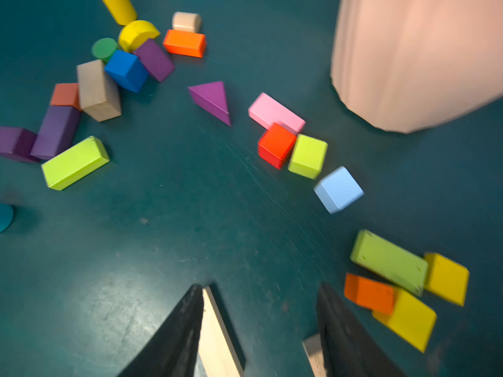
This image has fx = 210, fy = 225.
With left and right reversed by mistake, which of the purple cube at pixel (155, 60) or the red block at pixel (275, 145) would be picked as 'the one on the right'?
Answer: the purple cube
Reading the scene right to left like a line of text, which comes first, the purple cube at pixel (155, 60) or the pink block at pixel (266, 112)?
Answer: the pink block
